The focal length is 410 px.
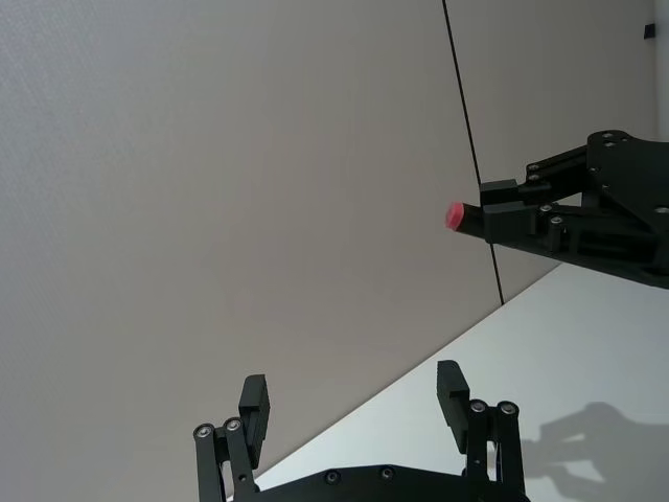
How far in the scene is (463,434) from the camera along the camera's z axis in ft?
0.506

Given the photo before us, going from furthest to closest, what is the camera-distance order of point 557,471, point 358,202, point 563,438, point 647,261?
point 358,202
point 563,438
point 557,471
point 647,261

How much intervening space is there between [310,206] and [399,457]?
0.735 ft

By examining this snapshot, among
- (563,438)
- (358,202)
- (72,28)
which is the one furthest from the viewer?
(358,202)

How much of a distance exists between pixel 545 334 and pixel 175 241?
37.7cm

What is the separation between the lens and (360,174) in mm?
386

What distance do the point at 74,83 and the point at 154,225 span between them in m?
0.105

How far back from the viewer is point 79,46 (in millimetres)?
267

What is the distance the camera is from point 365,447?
36.0 cm

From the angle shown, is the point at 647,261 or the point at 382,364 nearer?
the point at 647,261

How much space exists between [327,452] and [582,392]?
0.740ft

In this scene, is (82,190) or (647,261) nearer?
(647,261)

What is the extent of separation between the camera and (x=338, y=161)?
373 mm

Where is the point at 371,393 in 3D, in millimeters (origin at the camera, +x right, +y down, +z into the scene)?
(36, 153, 422)

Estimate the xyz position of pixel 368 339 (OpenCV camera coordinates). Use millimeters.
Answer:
(32, 94, 412)

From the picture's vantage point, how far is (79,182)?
276 millimetres

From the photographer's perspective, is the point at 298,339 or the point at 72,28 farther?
the point at 298,339

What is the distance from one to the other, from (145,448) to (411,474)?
0.269 meters

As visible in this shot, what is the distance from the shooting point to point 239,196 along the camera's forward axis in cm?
33.1

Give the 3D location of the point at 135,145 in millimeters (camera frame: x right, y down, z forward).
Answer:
(-142, -70, 290)

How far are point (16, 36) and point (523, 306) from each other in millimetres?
526

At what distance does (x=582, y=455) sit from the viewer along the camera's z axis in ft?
0.960

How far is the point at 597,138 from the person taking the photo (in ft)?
0.656
